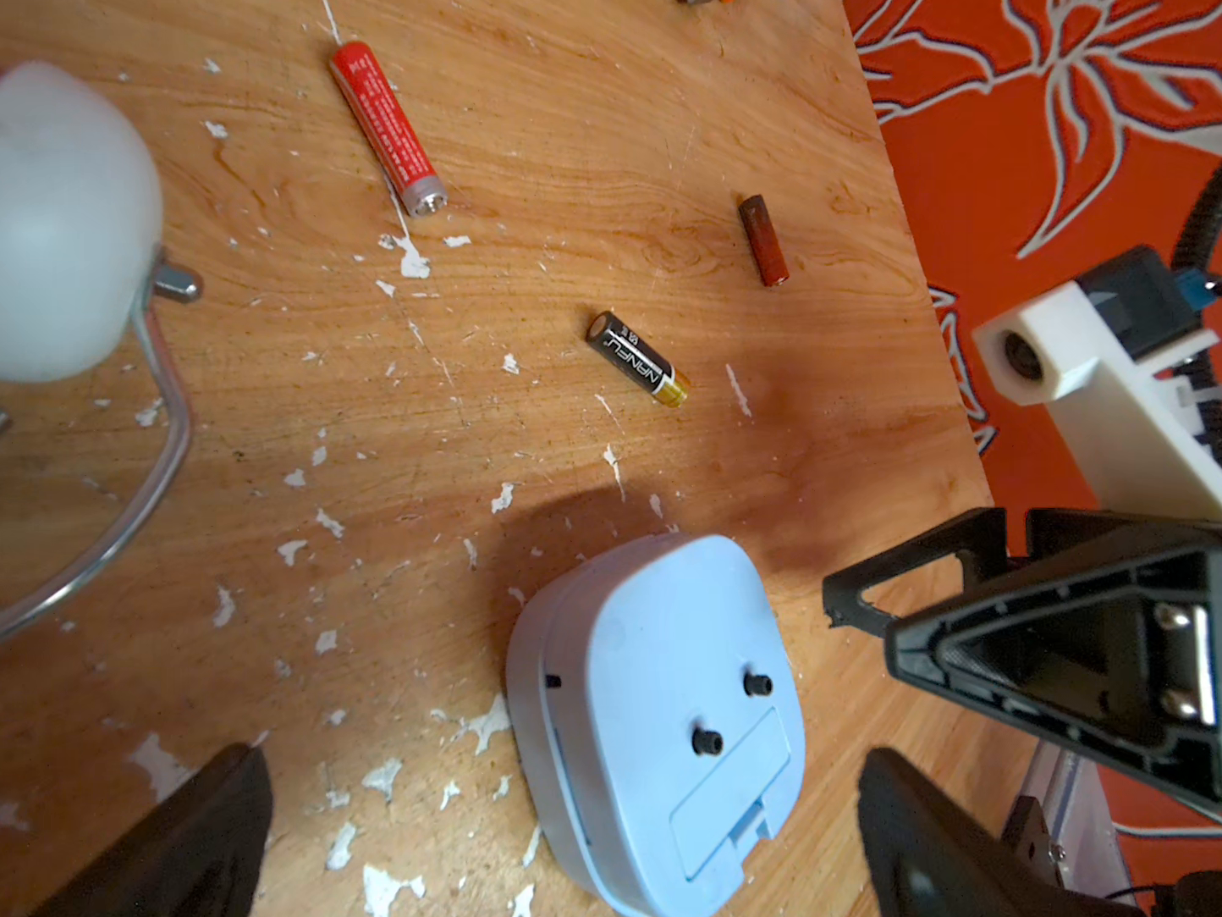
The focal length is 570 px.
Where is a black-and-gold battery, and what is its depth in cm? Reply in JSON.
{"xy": [608, 334], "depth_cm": 21.7}
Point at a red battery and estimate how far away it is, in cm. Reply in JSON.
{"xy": [355, 66], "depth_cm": 17.0}
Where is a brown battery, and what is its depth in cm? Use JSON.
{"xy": [756, 214], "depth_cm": 32.6}
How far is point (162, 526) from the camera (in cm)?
12.4
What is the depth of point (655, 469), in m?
0.235
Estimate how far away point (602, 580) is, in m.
0.161
